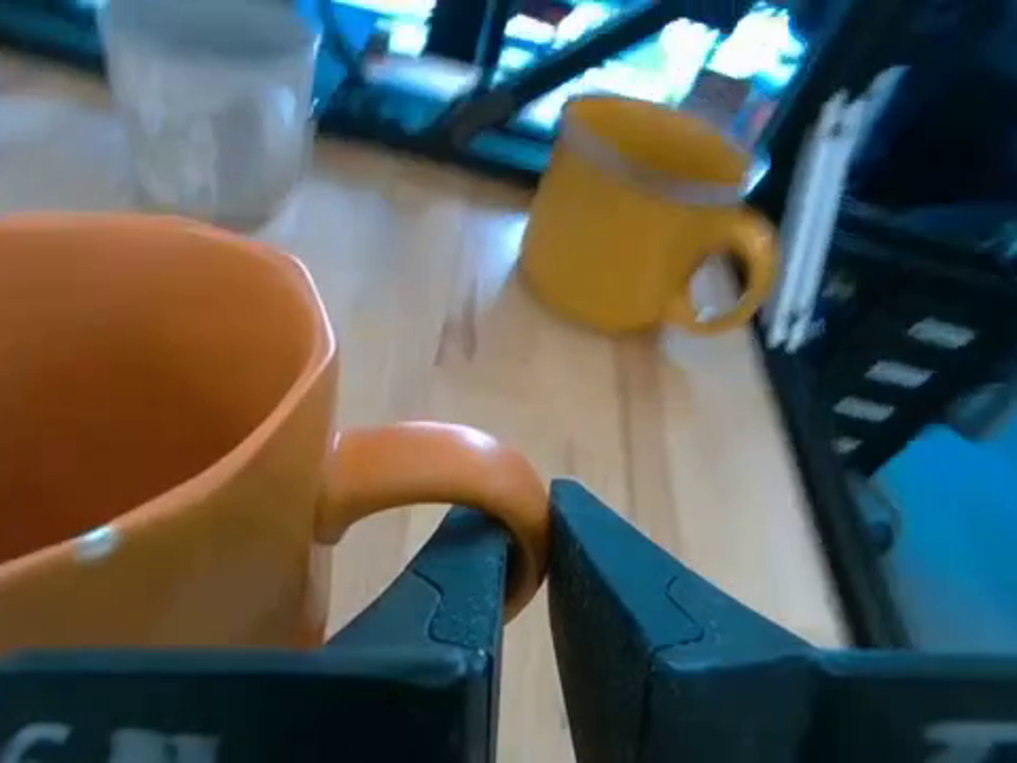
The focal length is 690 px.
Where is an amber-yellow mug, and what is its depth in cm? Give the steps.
Location: (640, 213)
Edge pixels: (540, 187), (777, 266)
Size in pixels = √((777 − 540)² + (266 − 187)²) = 250 px
True size ≈ 12.9 cm
Distance from the camera = focal length × true size ÷ size in pixels = 690 × 12.9 ÷ 250 = 35.6 cm
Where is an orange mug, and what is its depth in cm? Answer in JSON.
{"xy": [70, 477], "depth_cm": 13.2}
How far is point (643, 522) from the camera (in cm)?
30.3
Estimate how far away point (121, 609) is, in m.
0.07
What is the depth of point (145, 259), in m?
0.12
